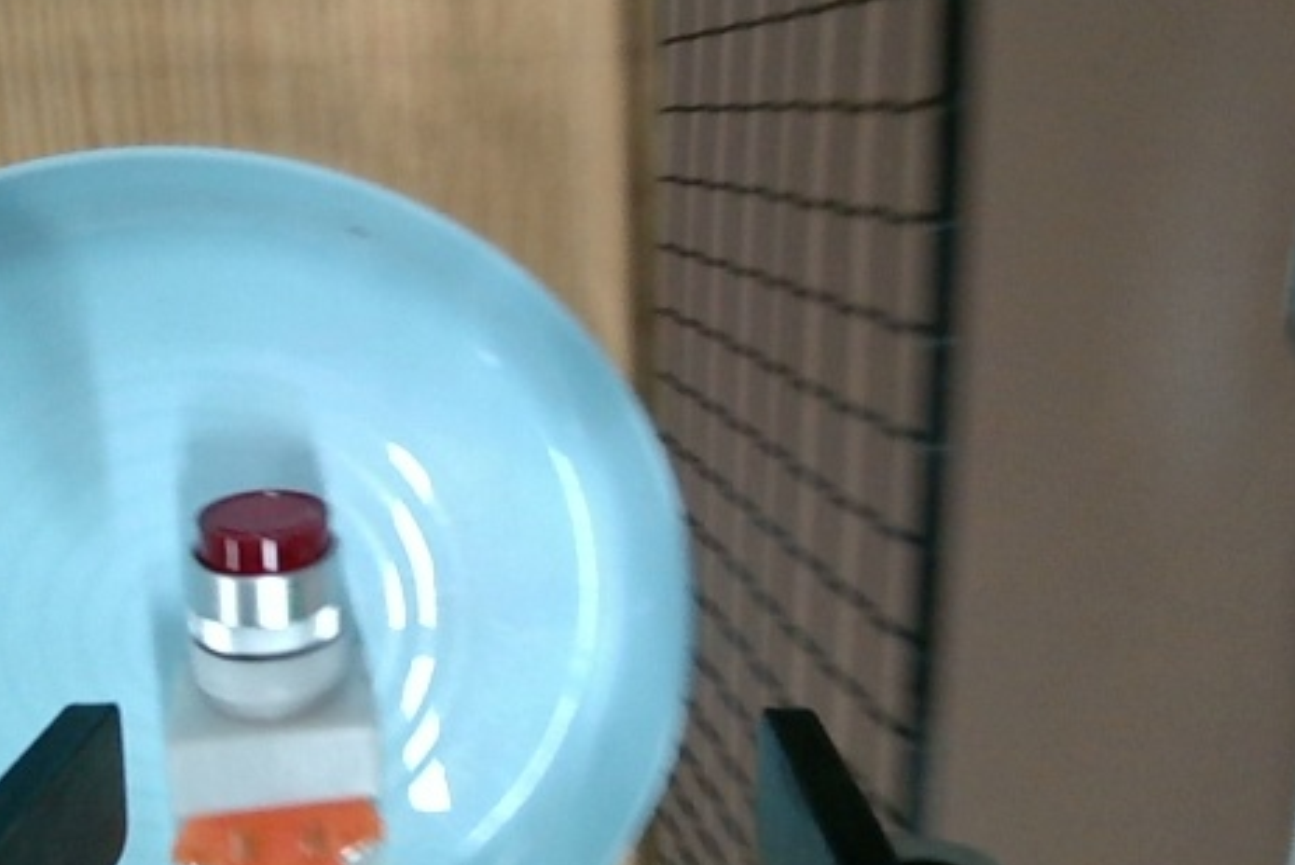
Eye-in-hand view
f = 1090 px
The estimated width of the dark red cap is 2.2 cm.
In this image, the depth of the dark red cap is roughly 18.5 cm.
